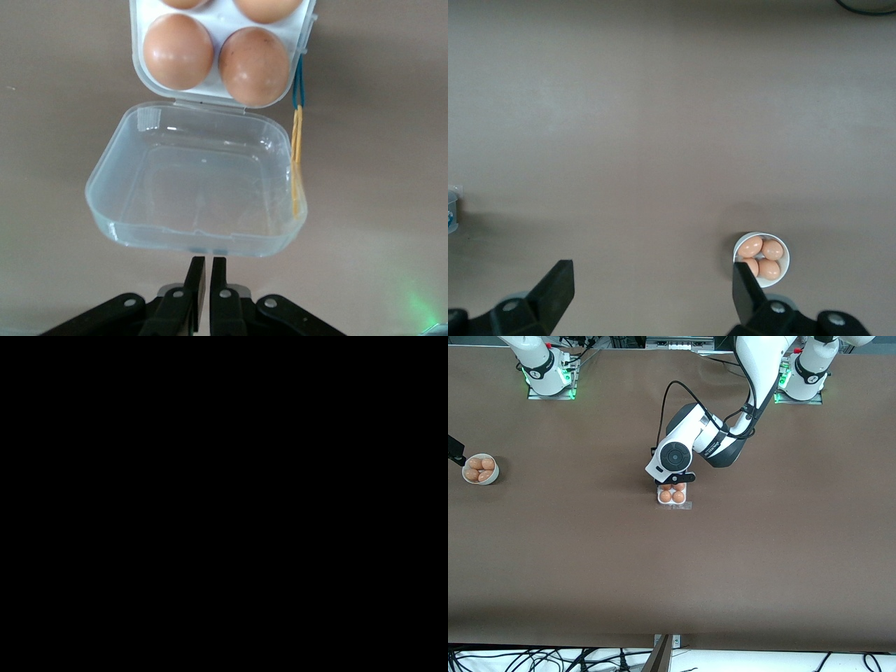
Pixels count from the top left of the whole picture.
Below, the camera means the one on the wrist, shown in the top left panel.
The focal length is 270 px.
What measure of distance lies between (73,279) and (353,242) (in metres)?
0.381

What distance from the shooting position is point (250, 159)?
192 millimetres

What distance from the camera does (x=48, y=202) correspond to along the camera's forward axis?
0.289 m

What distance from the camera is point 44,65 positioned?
0.665 ft

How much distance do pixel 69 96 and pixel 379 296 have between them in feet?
1.585

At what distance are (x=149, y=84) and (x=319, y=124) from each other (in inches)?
5.64

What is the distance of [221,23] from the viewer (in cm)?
16.0

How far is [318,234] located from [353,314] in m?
0.233

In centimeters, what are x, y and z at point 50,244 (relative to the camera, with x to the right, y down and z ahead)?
(-21.8, 9.2, 33.4)

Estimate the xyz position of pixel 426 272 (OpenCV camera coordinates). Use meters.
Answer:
(0.279, 0.140, 0.374)

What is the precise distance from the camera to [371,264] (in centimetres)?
36.1

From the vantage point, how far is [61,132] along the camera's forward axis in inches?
9.36

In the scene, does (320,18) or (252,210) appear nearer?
(252,210)

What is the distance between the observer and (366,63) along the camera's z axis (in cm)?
20.3

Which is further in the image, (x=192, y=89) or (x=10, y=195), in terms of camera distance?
(x=10, y=195)

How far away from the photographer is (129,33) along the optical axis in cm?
19.0
